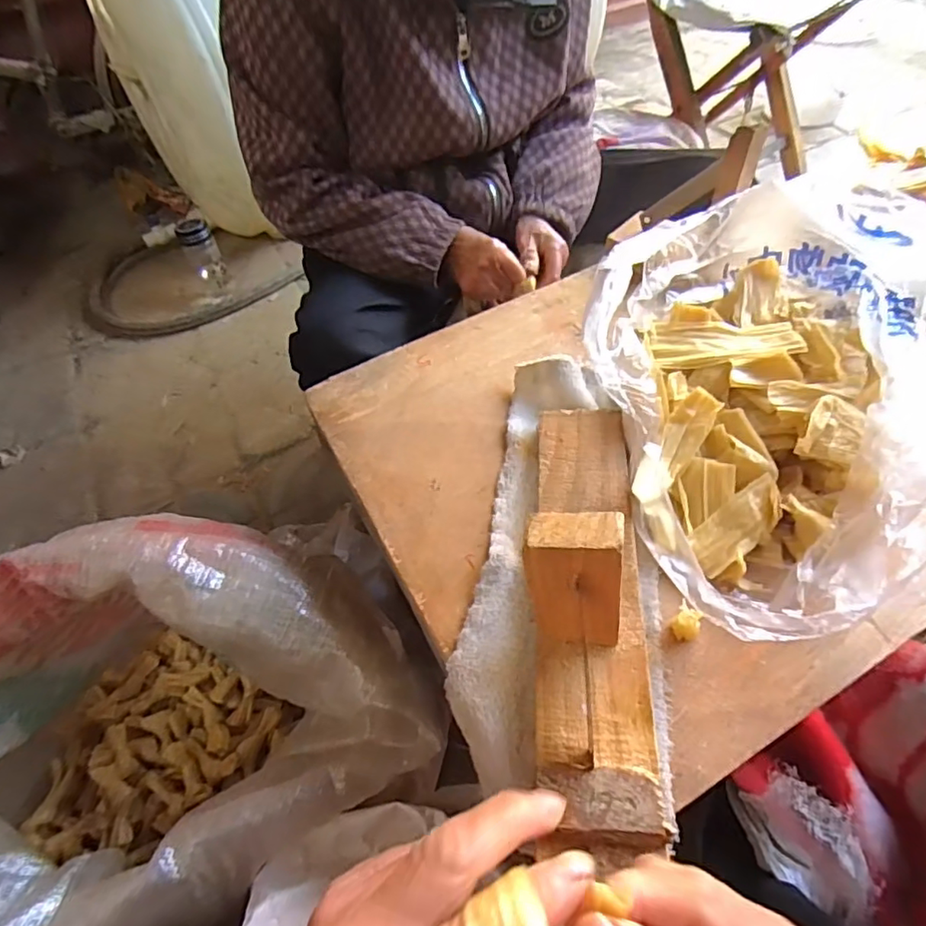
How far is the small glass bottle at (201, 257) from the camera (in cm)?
128.0
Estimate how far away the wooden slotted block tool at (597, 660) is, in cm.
29.9
